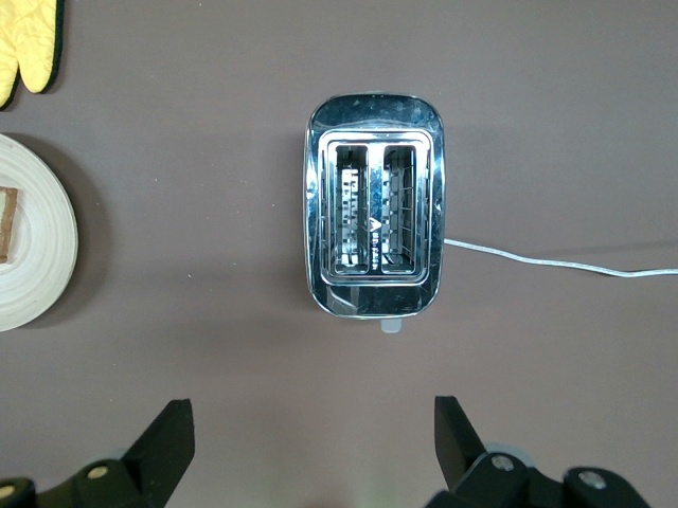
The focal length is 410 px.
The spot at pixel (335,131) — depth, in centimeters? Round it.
43 centimeters

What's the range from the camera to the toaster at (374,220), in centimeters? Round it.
45 centimeters

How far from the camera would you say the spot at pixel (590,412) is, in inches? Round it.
26 inches

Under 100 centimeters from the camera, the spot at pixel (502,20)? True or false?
true

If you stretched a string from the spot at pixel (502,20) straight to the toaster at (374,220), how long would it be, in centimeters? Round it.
39 centimeters

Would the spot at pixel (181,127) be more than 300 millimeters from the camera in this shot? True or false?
true

